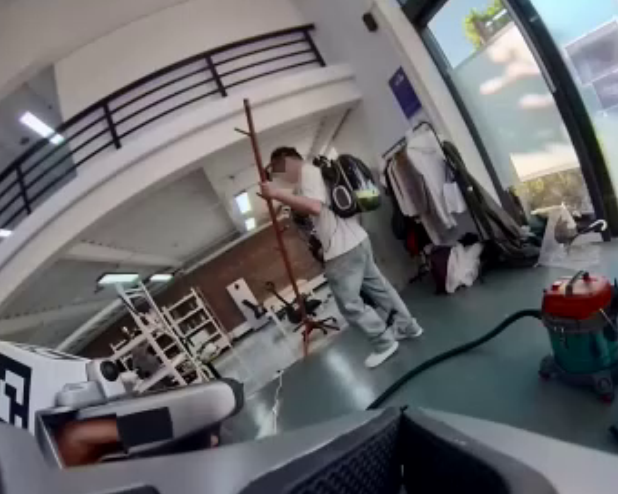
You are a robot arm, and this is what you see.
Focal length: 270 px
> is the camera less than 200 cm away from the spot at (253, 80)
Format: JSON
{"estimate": false}
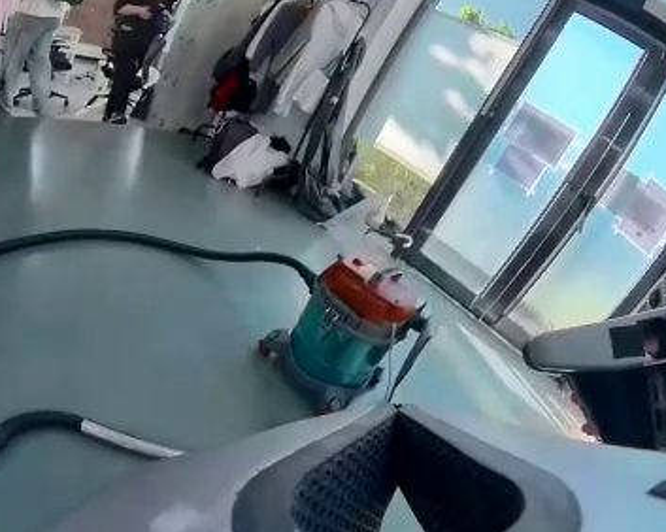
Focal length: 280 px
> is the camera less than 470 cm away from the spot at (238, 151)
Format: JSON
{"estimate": true}
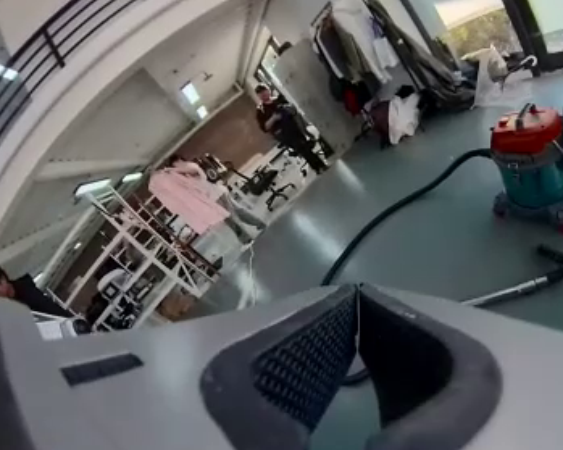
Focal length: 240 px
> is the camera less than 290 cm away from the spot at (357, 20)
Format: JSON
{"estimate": true}
